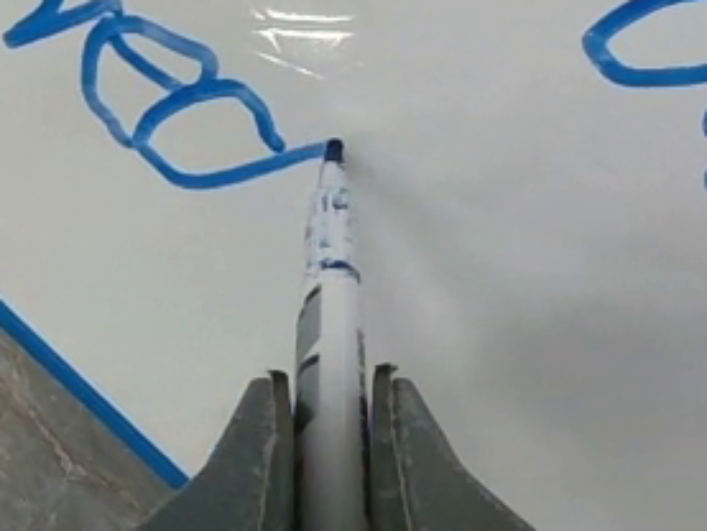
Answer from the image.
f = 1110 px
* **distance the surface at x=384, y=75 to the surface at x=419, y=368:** 6.0cm.
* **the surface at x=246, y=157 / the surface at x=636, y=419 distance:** 8.5cm.
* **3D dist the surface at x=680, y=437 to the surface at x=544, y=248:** 4.5cm.
